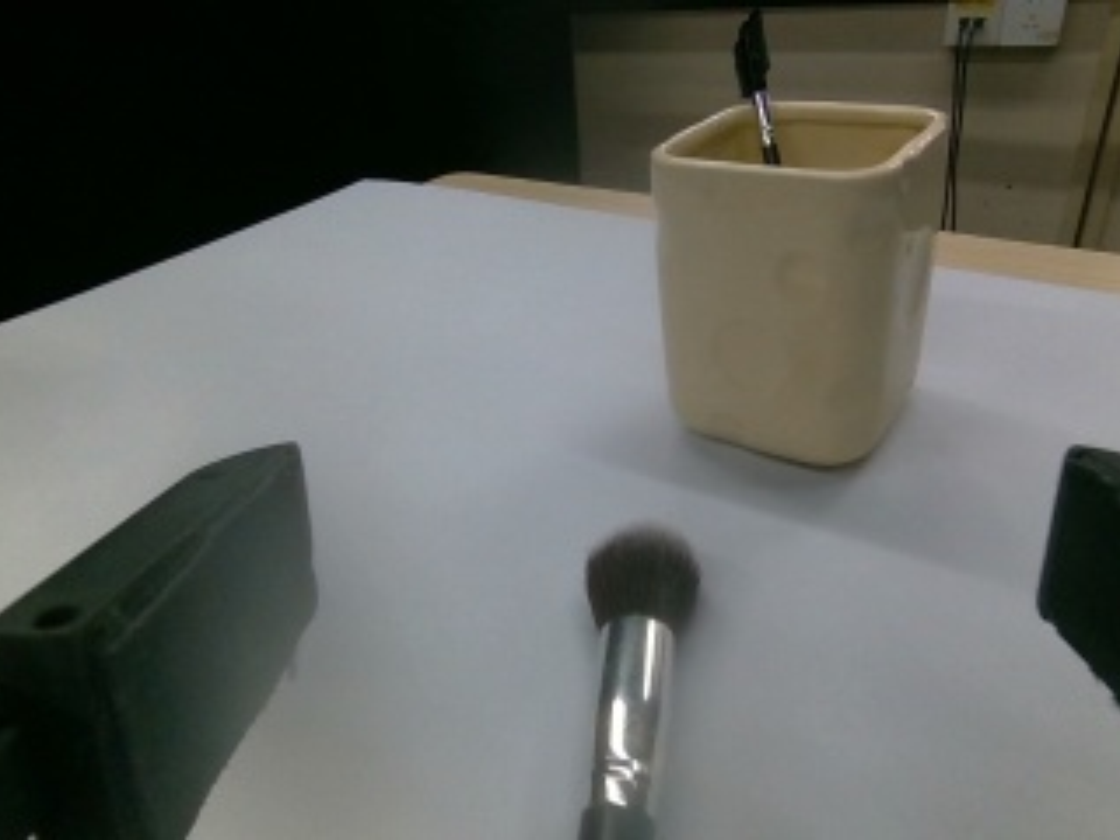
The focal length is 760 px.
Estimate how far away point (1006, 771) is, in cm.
17.6
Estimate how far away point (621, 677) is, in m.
0.191
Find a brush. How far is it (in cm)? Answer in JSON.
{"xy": [635, 673], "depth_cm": 19.1}
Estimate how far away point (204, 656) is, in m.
0.068
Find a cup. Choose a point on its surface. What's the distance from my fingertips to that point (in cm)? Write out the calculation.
Where the fingertips would meet: pixel (664, 462), depth ≈ 11.2 cm
Cup: pixel (792, 278), depth ≈ 23.2 cm
Ahead = object depth − fingertip depth = 23.2 − 11.2 = 12.0 cm
Right of the fingertips ≈ 4.9 cm
Down from the fingertips ≈ -4.9 cm
Total distance = √(ahead² + right² + down²) = √(12.0² + 4.9² + (-4.9)²) = 13.9 cm
